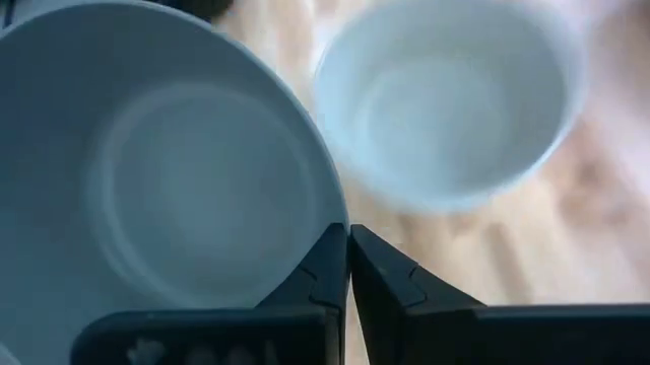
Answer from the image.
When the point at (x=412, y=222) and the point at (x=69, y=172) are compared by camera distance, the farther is the point at (x=412, y=222).
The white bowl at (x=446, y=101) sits 11.2 in from the camera.
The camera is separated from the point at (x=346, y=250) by 3.4 in.
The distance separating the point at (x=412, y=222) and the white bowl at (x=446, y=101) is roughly 4.4 in.
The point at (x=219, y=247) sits 6.2 in from the camera.
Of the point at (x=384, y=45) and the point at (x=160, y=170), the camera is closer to the point at (x=160, y=170).
